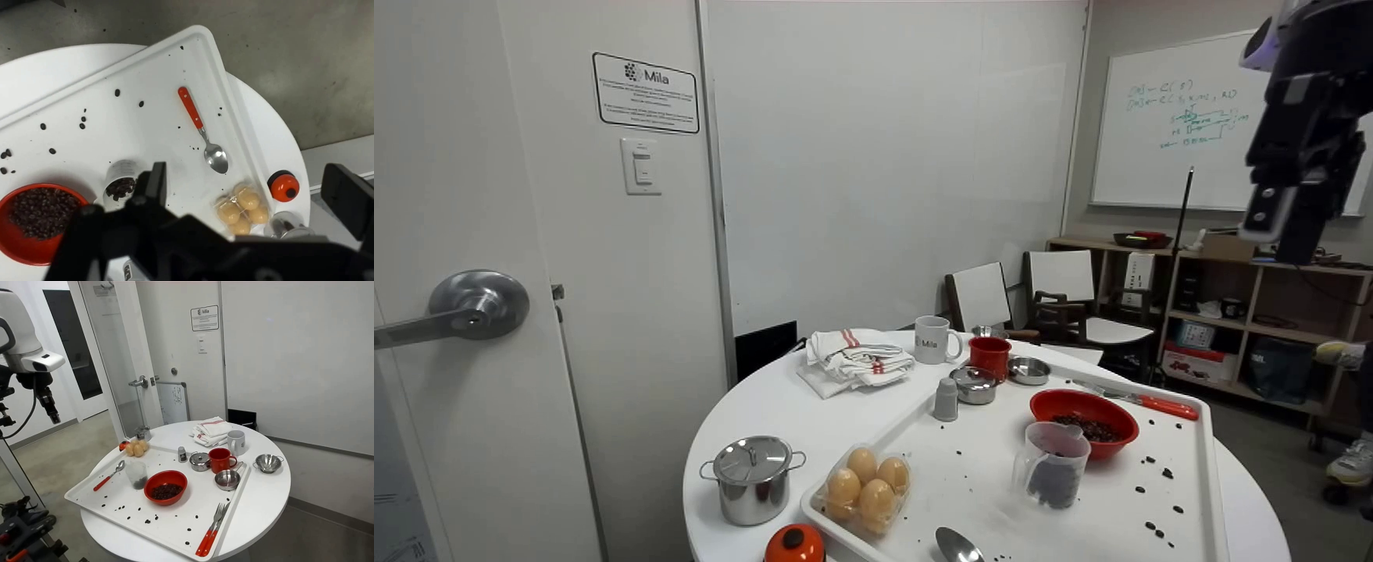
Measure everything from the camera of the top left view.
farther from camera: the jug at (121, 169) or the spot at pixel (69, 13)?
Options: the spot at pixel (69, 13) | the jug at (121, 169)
the spot at pixel (69, 13)
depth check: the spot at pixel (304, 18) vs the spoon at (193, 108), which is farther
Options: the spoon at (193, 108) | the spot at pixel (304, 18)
the spot at pixel (304, 18)
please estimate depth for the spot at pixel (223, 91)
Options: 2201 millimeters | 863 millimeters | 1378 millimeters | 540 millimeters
540 millimeters
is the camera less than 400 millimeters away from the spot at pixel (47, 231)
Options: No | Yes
No
